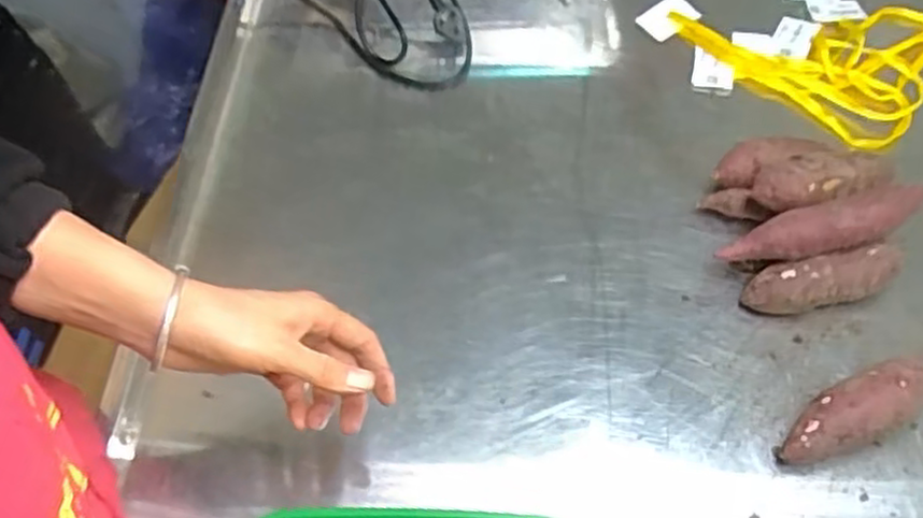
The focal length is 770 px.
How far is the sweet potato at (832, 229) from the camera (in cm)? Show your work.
Edge pixels: (716, 256), (922, 202)
Actual size ≈ 17.8 cm
Apparent size = √((922 − 716)² + (256 − 202)²) = 213 px
Depth = focal length × actual size / apparent size = 770 × 17.8 / 213 = 64.3 cm
